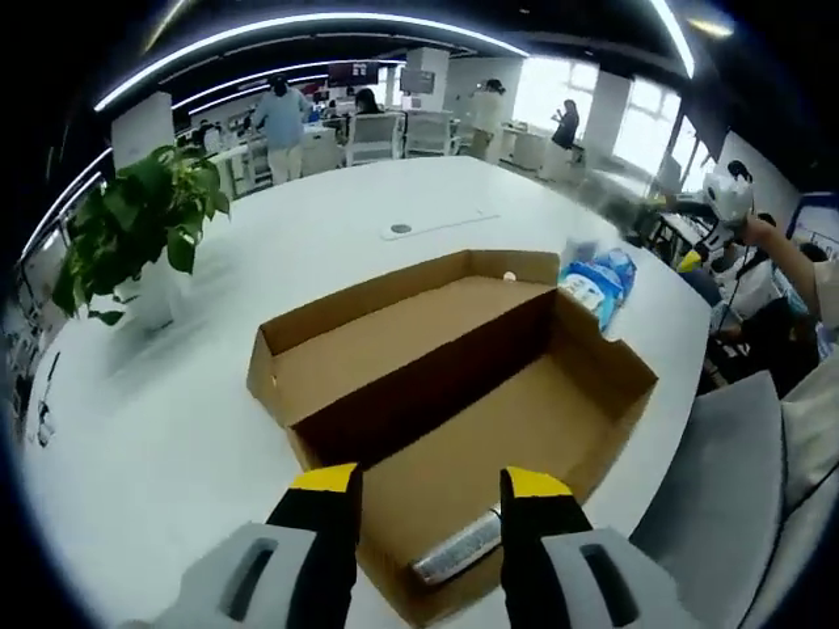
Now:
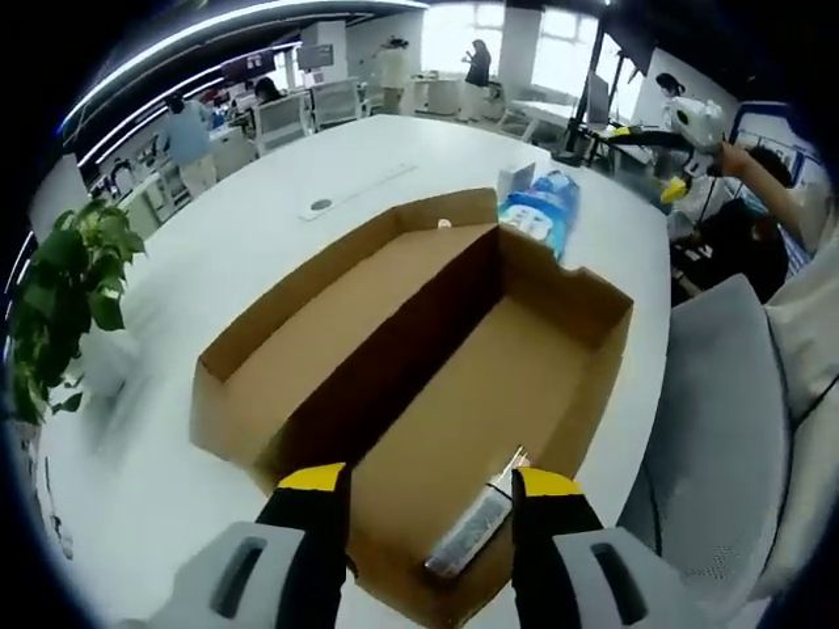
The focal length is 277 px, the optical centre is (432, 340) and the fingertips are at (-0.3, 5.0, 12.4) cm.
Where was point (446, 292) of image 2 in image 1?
[498, 337]
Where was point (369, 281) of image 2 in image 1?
[432, 308]
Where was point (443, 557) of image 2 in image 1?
[431, 564]
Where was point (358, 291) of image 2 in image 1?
[423, 315]
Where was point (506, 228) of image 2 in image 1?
[563, 293]
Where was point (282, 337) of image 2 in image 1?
[340, 334]
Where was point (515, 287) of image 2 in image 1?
[562, 351]
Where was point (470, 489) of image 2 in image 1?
[475, 511]
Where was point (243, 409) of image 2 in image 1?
[290, 382]
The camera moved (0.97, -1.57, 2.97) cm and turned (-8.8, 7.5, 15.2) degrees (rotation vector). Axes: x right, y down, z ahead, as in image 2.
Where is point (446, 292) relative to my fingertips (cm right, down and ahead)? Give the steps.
Same point in image 1: (498, 337)
Lens distortion: small
With the camera's turn undone = (498, 337) rotated by (8.8, -7.5, -15.2) degrees = (453, 283)
Parallax in y = 283 - 292 = -9 px, too small to triangulate
Depth ≈ 23.0 cm
Right of the camera = (x - centre x) × depth / focal length = (446 - 432) × 23.0 / 277 = 1.2 cm
Down from the camera = (y - centre y) × depth / focal length = (292 - 340) × 23.0 / 277 = -4.0 cm
Offset = (right, down, depth) - fingertips = (1.2, -4.0, 23.0) - (-0.3, 5.0, 12.4) = (1.5, -9.0, 10.6) cm
If I closed now, would that point be between the fingertips? no
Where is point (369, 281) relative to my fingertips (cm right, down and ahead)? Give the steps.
Same point in image 1: (432, 308)
Lens distortion: too large to triangulate
Depth ≈ 25.5 cm
Right of the camera ≈ -6.0 cm
Down from the camera ≈ -5.7 cm
Offset = (right, down, depth) - fingertips = (-6.0, -5.7, 25.5) - (-0.3, 5.0, 12.4) = (-5.7, -10.7, 13.1) cm
If I closed now, would that point be between the fingertips? no
